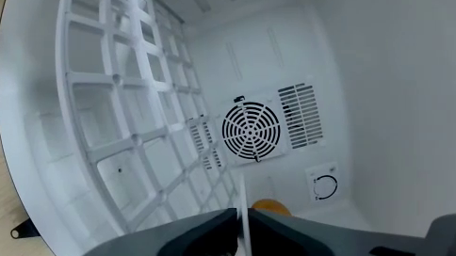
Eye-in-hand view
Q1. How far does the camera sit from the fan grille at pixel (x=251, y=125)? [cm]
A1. I'd estimate 18.0 centimetres.

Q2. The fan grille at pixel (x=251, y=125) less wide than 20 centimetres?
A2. Yes

